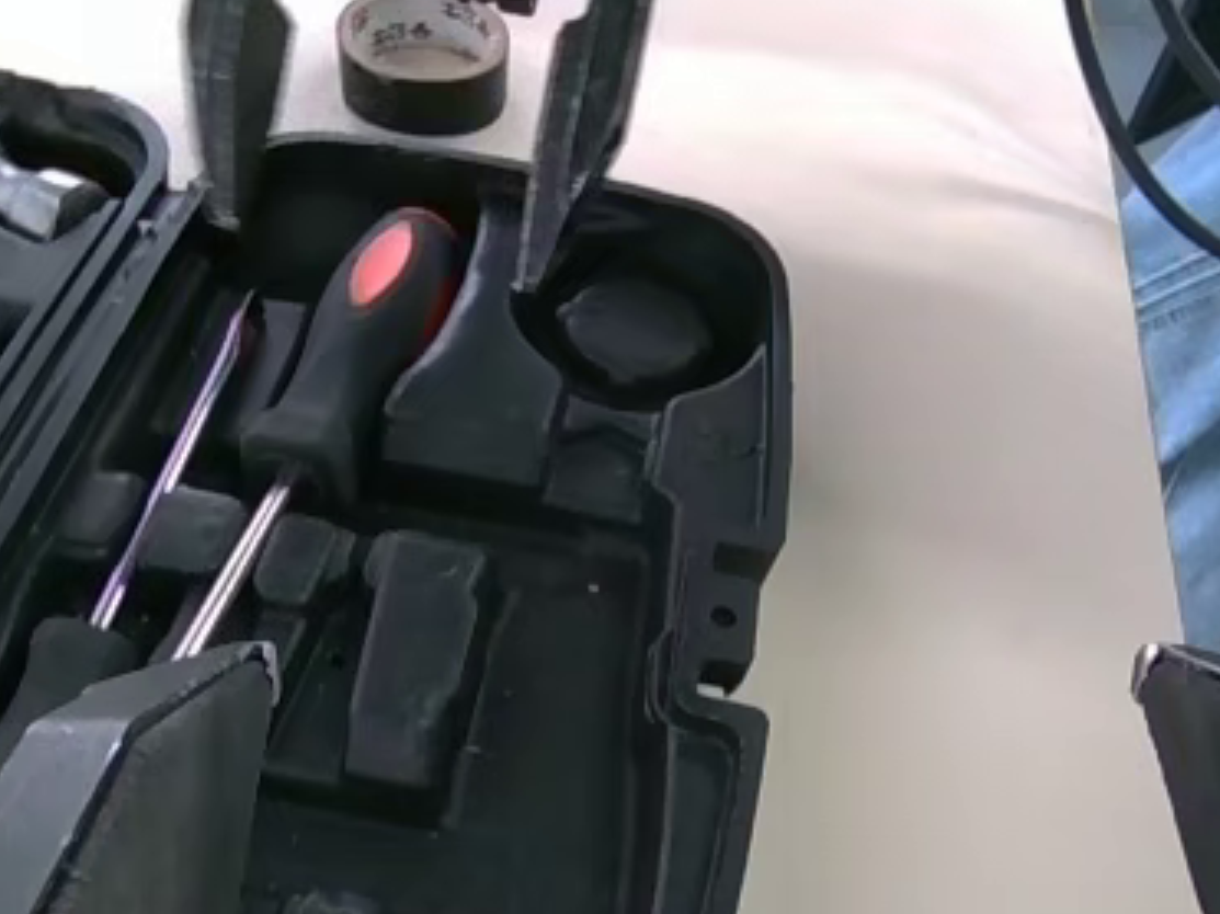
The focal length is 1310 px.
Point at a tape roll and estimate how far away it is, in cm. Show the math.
Location: (422, 57)
Endpoints: (340, 62), (508, 62)
Size in pixels = 508 - 340 = 168 px
Physical size ~ 4.7 cm
Depth = focal length * physical size / size in pixels = 1310 * 4.7 / 168 = 36.6 cm
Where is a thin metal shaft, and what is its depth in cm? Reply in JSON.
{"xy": [231, 340], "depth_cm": 27.8}
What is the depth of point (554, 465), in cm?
27.1
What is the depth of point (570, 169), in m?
0.28
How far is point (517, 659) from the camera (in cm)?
25.2
